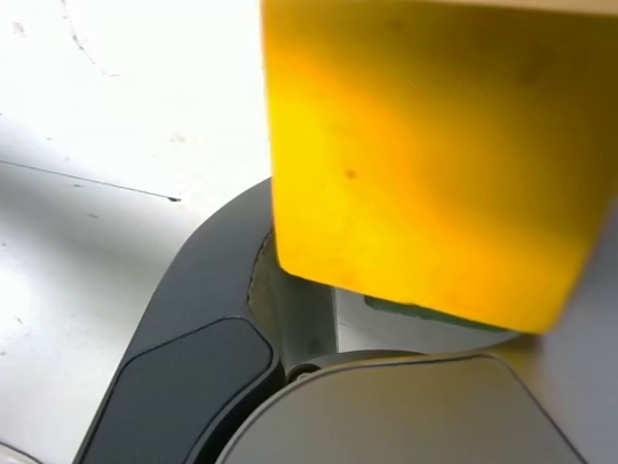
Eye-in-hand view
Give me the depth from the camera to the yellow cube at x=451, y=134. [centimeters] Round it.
Roughly 5 centimeters.

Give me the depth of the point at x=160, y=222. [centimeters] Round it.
Roughly 20 centimeters.

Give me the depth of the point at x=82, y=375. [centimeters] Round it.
Roughly 33 centimeters.

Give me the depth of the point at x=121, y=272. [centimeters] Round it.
Roughly 23 centimeters.

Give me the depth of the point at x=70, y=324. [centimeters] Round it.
Roughly 29 centimeters.

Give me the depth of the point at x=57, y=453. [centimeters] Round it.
Roughly 48 centimeters.

